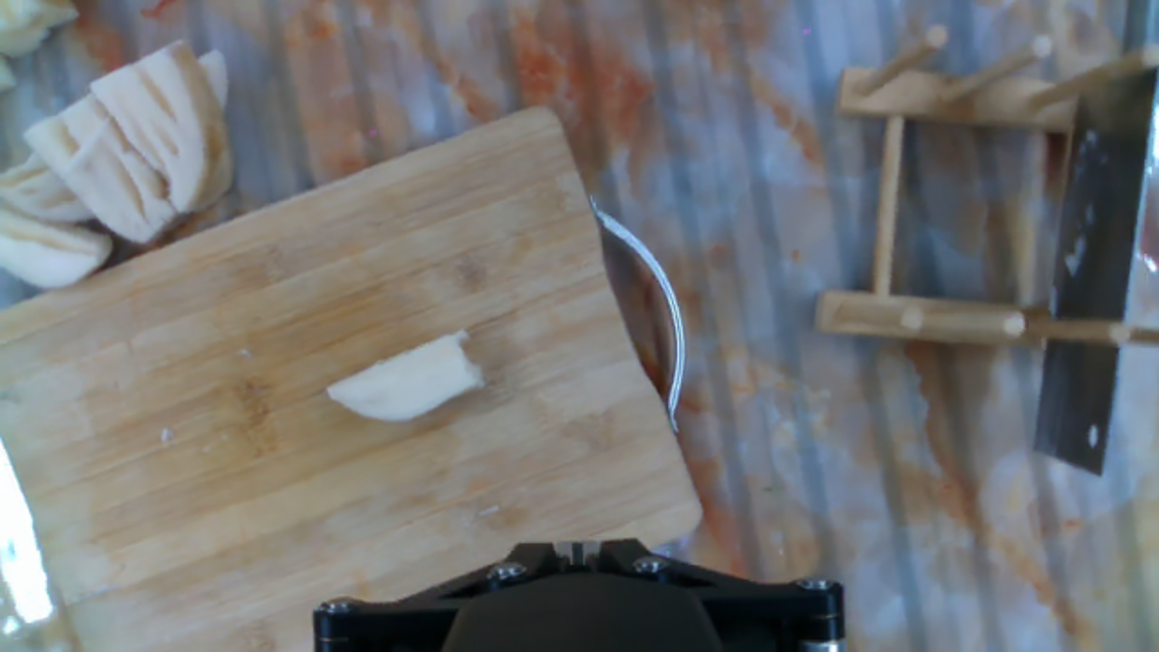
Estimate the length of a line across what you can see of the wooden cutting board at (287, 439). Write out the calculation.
Real size ≈ 33.1 cm
Endpoints: (39, 530), (621, 317)
Size in pixels = √((621 - 39)² + (530 - 317)²) = 620 px
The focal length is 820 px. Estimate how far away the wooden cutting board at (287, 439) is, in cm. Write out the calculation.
Depth = focal length × real size / size in pixels = 820 × 33.1 / 620 = 43.8 cm
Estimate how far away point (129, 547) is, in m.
0.437
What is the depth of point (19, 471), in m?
0.436
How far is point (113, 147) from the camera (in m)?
0.404
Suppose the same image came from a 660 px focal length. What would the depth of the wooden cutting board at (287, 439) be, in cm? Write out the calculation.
Depth = focal length × real size / size in pixels = 660 × 33.1 / 620 = 35.2 cm
